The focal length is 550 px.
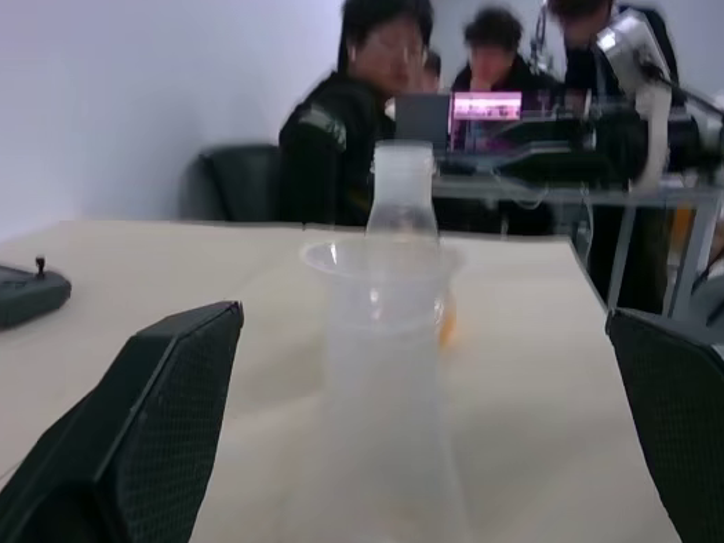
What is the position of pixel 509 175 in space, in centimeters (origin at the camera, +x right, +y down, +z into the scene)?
(9.6, -6.3, 35.1)

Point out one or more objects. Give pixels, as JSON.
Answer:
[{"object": "funnel", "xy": [379, 262]}]

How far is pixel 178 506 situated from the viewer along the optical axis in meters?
0.071

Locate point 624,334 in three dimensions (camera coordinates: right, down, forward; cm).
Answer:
(4.7, 1.1, 9.5)

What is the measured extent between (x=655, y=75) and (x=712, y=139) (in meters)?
0.063

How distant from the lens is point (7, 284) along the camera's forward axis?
510 millimetres

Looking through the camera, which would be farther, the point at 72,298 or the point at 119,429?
the point at 72,298

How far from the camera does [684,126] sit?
33.6cm

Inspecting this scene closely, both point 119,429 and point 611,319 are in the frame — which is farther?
point 611,319

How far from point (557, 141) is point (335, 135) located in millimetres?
820

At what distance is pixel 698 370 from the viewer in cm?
7.1

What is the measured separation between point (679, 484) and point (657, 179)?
0.299m

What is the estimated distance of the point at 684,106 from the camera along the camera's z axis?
33.4 centimetres

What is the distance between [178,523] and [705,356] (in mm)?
74

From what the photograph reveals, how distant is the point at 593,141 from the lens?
1.081 ft

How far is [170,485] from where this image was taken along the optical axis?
0.226 feet

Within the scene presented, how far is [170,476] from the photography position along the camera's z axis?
0.226 feet
